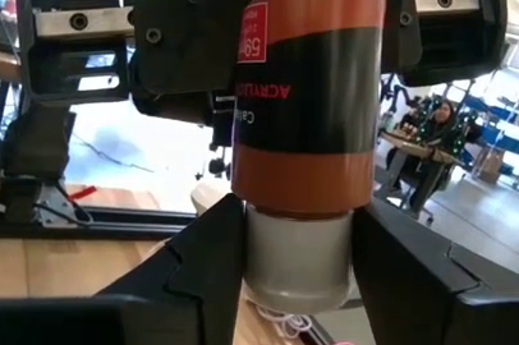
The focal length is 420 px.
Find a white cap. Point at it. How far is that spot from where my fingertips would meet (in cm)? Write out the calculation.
Where the fingertips would meet: at (305, 212), depth ≈ 10.9 cm
White cap: at (297, 271), depth ≈ 8.8 cm
Forward = object depth − fingertip depth = 8.8 − 10.9 = -2.1 cm
Right of the fingertips ≈ -0.4 cm
Down from the fingertips ≈ 0.9 cm
Straight-line distance = √(forward² + right² + down²) = √((-2.1)² + (-0.4)² + 0.9²) = 2.3 cm
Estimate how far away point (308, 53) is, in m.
0.081
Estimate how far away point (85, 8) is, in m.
0.157
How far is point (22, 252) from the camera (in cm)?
56.7
